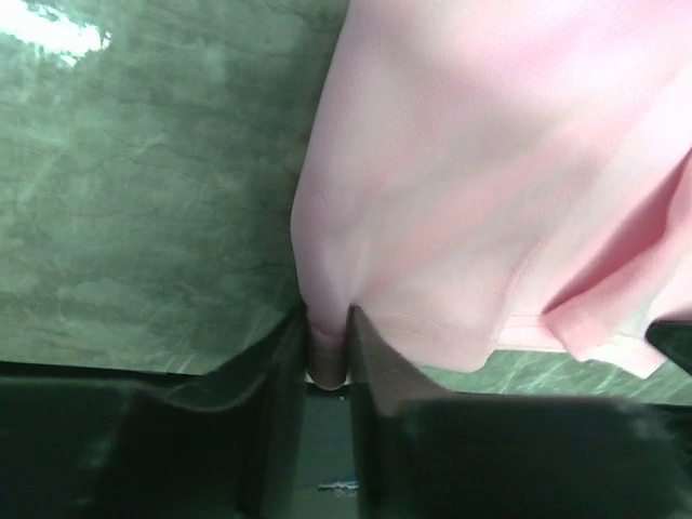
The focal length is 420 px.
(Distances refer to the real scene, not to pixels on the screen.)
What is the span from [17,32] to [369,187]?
0.282ft

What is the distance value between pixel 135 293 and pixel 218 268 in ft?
0.08

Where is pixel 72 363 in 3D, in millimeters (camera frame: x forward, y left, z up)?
(134, 87, -32)

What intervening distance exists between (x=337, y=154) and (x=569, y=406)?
0.09 metres

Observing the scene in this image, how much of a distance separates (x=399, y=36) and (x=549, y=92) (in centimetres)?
5.1

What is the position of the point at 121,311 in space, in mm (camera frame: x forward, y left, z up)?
(128, 68, -15)

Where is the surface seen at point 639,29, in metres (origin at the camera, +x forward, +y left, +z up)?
(0.122, -0.086, 0.068)

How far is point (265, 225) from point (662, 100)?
13.8 centimetres

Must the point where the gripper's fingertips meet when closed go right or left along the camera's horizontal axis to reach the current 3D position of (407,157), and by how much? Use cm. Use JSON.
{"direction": "right", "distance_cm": 2.4}

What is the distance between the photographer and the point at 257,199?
12.0cm

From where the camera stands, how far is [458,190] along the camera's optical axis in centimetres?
13.6

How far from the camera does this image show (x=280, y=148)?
11.3 centimetres

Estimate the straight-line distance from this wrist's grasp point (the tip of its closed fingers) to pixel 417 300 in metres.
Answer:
0.03

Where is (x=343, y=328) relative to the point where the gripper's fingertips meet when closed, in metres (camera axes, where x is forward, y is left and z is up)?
(-0.010, -0.006, -0.004)

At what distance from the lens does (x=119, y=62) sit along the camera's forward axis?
0.297 feet

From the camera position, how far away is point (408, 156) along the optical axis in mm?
123

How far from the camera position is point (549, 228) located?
6.25 inches

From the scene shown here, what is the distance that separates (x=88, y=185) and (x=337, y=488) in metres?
0.20

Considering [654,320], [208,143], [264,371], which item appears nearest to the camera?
[264,371]

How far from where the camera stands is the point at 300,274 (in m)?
0.13

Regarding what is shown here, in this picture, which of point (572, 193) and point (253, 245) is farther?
point (572, 193)

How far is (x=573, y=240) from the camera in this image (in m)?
0.17

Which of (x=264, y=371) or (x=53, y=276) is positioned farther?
(x=53, y=276)

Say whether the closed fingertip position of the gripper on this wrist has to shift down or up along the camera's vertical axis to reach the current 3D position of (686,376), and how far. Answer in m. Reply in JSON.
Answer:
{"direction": "down", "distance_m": 0.068}

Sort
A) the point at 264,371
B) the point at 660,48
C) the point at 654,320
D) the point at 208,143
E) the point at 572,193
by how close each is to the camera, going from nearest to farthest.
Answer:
the point at 264,371, the point at 208,143, the point at 660,48, the point at 572,193, the point at 654,320

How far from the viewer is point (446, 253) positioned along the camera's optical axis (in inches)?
5.87

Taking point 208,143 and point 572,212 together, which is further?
point 572,212
